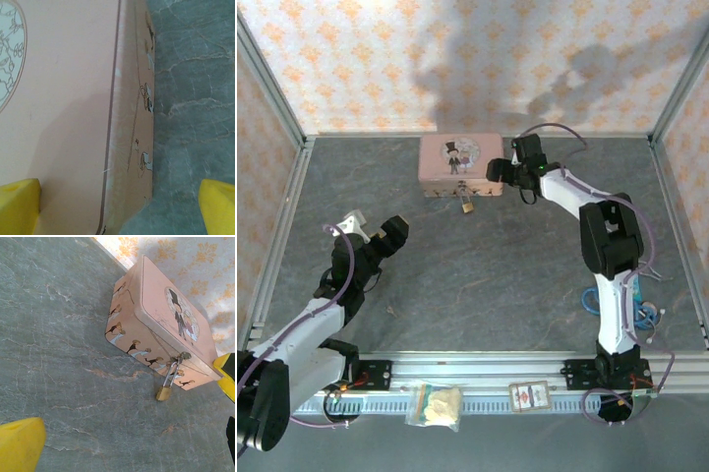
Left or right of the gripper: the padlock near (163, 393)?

right

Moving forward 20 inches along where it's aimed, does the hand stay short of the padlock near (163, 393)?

no

